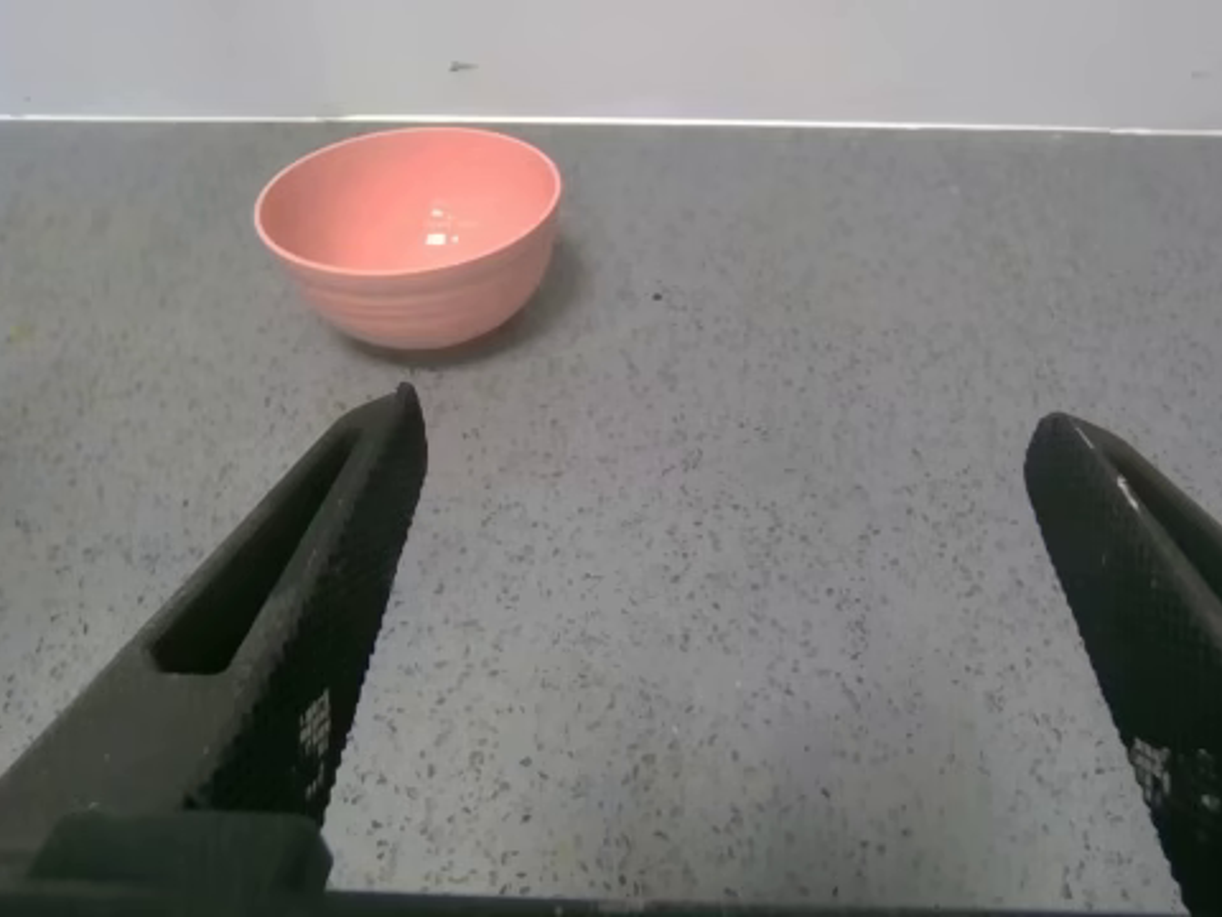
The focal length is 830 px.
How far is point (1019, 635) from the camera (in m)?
0.301
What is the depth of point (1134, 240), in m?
0.497
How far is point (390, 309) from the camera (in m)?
0.372
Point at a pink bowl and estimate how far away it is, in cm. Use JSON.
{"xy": [411, 230], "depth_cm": 45.2}
